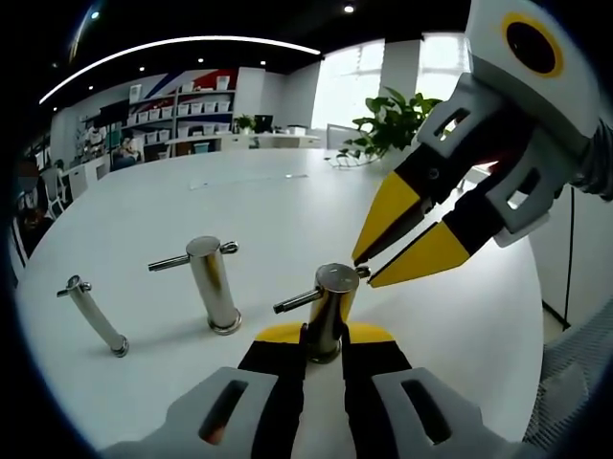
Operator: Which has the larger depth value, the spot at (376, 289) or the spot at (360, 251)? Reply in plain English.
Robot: Looks like the spot at (376, 289).
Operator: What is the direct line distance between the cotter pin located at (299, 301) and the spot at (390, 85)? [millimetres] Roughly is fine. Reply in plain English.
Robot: Estimated: 3168 mm.
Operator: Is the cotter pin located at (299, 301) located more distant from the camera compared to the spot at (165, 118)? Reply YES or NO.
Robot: NO.
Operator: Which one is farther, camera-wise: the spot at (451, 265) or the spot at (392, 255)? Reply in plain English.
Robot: Looks like the spot at (392, 255).
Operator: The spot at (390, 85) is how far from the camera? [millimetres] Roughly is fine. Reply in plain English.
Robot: It's about 2189 mm away.
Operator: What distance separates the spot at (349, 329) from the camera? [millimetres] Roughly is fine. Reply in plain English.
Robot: Close to 92 mm.
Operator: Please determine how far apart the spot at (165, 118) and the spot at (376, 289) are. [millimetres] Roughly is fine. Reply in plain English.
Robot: About 5244 mm, straight-line.
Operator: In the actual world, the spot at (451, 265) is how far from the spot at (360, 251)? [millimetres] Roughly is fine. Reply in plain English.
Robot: Straight line: 44 mm.
